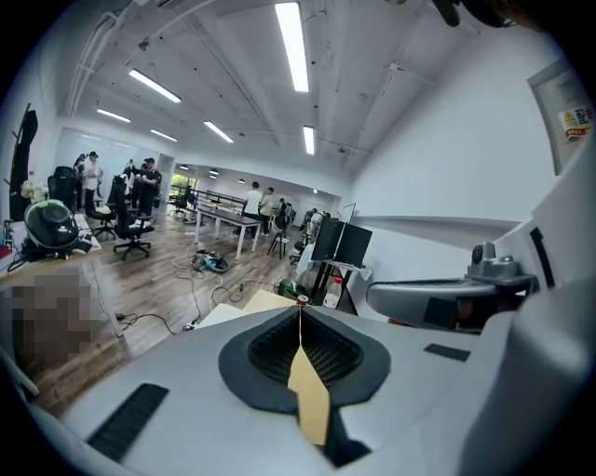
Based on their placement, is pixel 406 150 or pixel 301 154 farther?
pixel 301 154

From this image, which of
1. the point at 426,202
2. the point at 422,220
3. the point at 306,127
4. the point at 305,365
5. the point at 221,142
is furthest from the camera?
the point at 221,142

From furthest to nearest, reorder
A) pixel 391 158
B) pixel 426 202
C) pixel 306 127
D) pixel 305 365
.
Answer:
pixel 306 127 > pixel 391 158 > pixel 426 202 > pixel 305 365

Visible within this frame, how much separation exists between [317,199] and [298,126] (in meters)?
2.68

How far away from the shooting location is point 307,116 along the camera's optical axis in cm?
267.5

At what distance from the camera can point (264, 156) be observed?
4.64 meters

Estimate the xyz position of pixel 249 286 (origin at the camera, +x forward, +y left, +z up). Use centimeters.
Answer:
(189.5, 70.1, -71.6)

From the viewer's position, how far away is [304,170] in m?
4.62

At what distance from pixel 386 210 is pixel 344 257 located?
832 mm

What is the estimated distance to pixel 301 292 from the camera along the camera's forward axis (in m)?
1.78

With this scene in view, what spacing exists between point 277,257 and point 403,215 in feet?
8.98

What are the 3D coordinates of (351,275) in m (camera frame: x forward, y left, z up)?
(2.584, -1.036, -0.752)

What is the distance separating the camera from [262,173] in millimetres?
4759

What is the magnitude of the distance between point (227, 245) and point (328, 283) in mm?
2413

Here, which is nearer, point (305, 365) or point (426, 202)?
point (305, 365)

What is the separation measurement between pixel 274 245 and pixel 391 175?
10.283ft

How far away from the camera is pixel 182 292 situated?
1.30 m

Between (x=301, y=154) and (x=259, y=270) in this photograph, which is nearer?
(x=259, y=270)

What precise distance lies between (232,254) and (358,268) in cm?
239.9

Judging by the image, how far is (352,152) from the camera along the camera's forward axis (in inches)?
125.01

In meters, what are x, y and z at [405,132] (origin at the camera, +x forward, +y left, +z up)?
(1.372, -1.464, 1.431)

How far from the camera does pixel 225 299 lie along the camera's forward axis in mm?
1480

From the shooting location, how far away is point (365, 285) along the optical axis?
6.244ft
